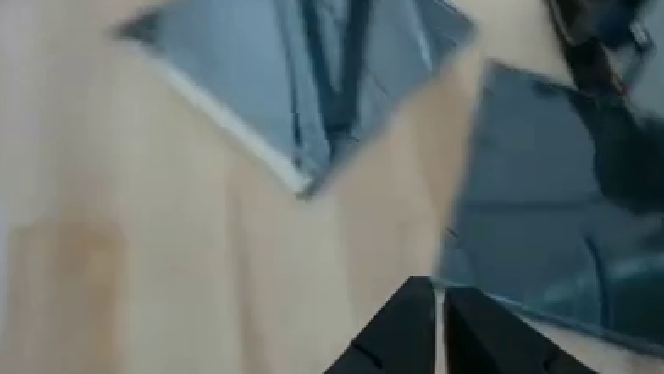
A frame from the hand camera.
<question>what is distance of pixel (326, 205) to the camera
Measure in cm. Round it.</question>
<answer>27cm.</answer>
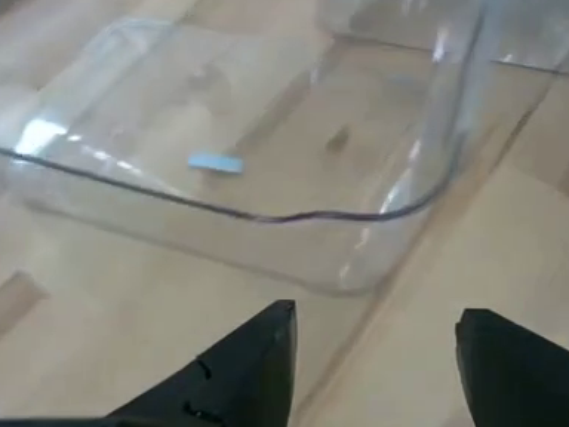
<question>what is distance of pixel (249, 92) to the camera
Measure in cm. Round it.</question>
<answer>35cm.</answer>
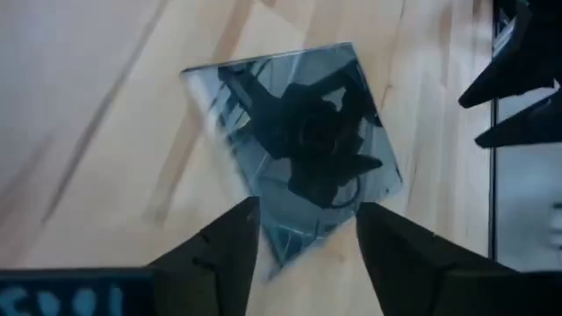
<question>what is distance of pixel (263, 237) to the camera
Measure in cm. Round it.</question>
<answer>17cm.</answer>
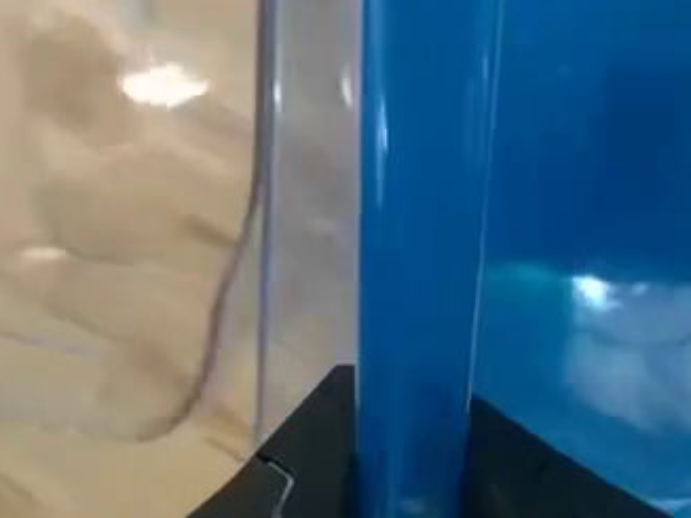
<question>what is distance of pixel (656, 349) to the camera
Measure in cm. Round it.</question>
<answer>20cm.</answer>
